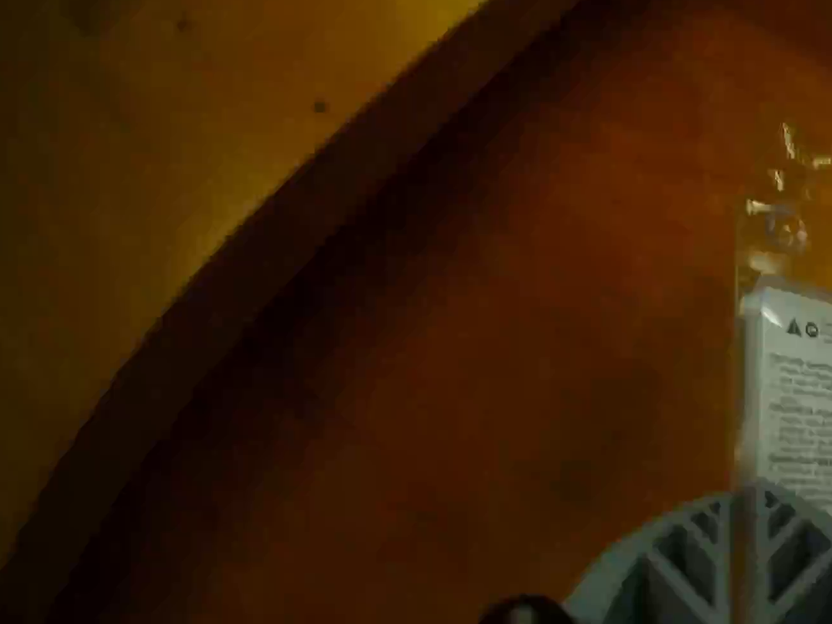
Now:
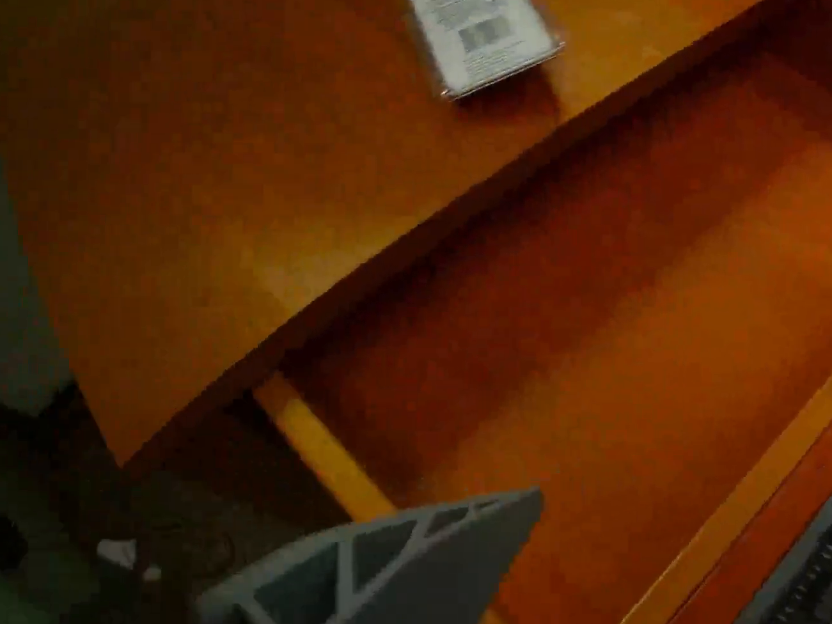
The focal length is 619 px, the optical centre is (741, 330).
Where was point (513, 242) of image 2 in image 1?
[276, 455]
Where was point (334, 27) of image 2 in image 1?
out of view
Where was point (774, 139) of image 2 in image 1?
[788, 114]
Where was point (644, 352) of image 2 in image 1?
out of view
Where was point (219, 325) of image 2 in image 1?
out of view
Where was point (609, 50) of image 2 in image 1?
out of view
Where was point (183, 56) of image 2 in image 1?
out of view
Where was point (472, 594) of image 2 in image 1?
on the gripper
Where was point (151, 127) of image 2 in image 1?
out of view
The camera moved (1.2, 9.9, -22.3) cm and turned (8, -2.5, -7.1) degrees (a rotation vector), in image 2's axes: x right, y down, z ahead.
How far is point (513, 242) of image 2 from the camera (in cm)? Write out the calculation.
Match in image 1: (276, 455)
Lens distortion: too large to triangulate
Depth ≈ 38.9 cm
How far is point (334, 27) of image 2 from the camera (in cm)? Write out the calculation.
Match in image 1: out of view, so can't triangulate
Depth ≈ 32.0 cm
